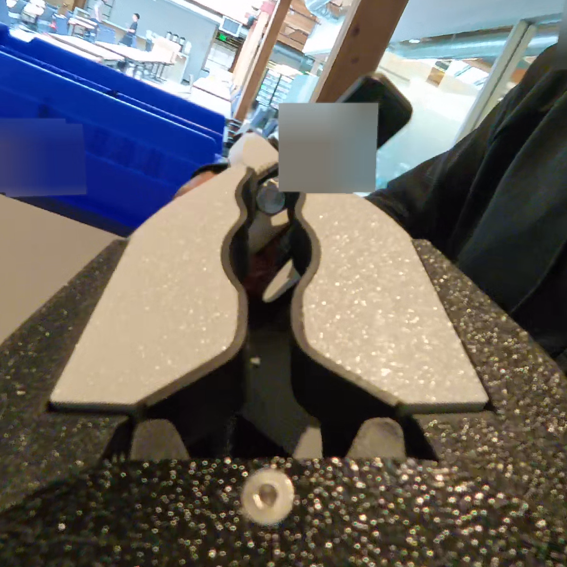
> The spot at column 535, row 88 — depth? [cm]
35.1 cm.
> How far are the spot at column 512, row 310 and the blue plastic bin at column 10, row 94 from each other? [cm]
40.1 cm.
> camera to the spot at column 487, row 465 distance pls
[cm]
6.4 cm.
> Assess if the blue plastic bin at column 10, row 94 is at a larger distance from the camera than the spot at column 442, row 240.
No.
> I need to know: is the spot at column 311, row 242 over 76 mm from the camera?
Yes.
